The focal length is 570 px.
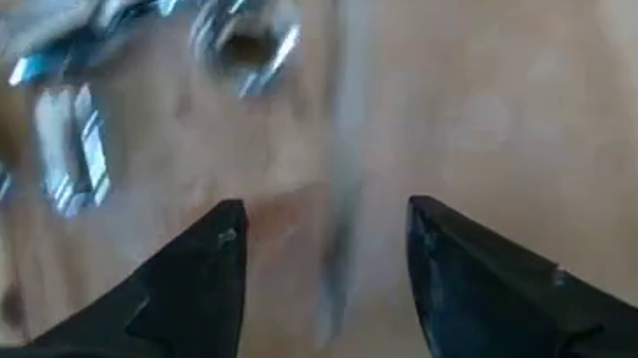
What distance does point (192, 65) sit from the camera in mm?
112

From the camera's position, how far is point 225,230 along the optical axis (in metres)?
0.087

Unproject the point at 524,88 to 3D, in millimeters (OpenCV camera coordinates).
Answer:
(43, -19, 121)

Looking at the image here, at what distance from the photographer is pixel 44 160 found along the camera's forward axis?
4.26 inches

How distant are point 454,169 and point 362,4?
0.129 ft

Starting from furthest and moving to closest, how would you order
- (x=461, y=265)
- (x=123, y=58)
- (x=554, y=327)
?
(x=123, y=58)
(x=461, y=265)
(x=554, y=327)

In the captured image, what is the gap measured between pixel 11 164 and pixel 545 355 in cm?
10.1

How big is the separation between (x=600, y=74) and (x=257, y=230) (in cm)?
7.9

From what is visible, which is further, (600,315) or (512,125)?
(512,125)

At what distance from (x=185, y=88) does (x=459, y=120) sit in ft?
0.187

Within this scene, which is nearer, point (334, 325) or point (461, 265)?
point (461, 265)

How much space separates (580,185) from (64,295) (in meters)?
0.110

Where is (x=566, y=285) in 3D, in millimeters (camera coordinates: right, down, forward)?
(31, 13, 76)

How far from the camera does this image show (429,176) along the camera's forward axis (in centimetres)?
12.1

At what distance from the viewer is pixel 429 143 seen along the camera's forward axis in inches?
4.73

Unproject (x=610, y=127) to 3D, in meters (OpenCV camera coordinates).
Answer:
(0.061, -0.011, 0.124)

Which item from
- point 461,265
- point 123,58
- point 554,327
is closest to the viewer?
point 554,327

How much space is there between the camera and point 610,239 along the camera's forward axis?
126 millimetres

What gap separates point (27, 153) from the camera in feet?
0.367

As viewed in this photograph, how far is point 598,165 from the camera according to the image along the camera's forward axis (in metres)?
0.124

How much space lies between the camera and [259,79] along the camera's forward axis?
4.47 inches
